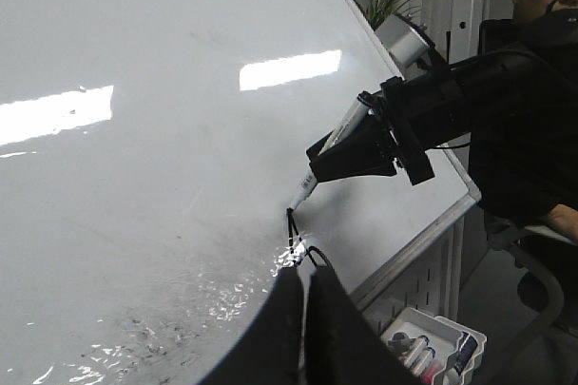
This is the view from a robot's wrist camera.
Does the ray from the fingers go within 4 cm of the white-barrelled marker at (328,152)? Write 1 for yes and 0 for no.
=> 0
For this image, determine the depth of the white-barrelled marker at (328,152).
=> That's 41 cm.
